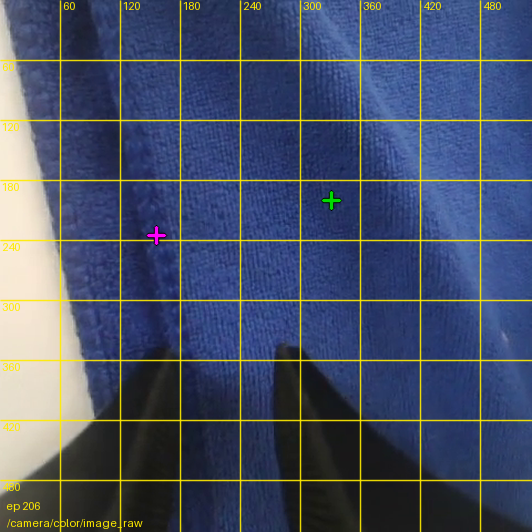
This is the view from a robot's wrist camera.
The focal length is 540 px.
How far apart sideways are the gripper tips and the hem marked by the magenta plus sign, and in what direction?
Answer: Left by 1.5 centimeters
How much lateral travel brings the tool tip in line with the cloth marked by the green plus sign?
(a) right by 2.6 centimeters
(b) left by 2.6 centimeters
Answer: a
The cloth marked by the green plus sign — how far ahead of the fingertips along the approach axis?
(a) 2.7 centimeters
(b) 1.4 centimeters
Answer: a
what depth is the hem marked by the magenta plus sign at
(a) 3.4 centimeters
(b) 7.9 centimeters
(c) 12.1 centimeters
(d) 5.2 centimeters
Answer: c
